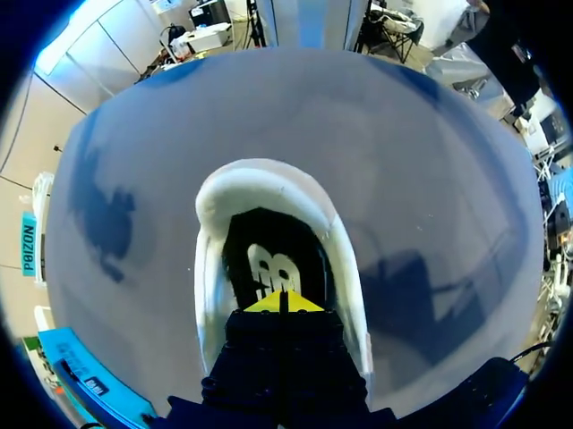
Straight-line distance, the spot at (368, 227) to the spot at (167, 208)? In m, please.
Answer: 0.21
Straight-line distance, the spot at (426, 232) to the spot at (380, 276)? In m, please.
Answer: 0.07
Straight-line distance, the spot at (283, 292) to the spot at (304, 126)? In m, please.
Answer: 0.17
Check whether the spot at (167, 208) lies at a greater depth than the spot at (390, 300). Reply YES or NO.
Answer: YES.
Relative to the spot at (283, 292), how far back does the spot at (380, 276) sit? In m, please.
Answer: 0.06
What's the depth of the spot at (426, 232) in this frame? In m, please.
Answer: 0.16
